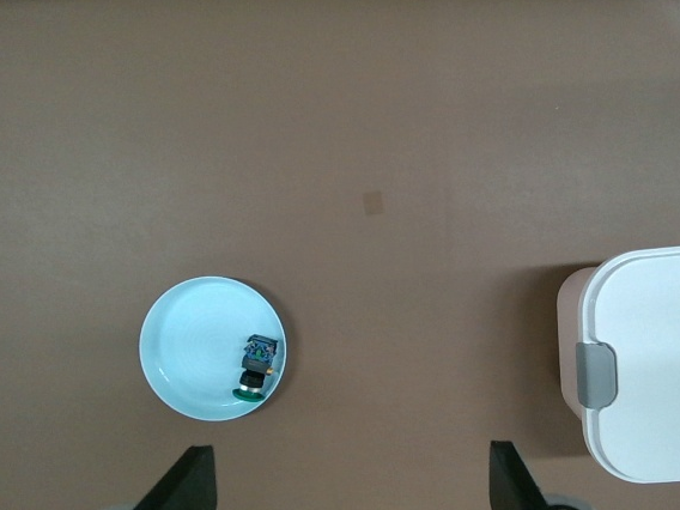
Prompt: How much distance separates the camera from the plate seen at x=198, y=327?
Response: approximately 59.6 cm

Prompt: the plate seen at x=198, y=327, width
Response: approximately 18.4 cm

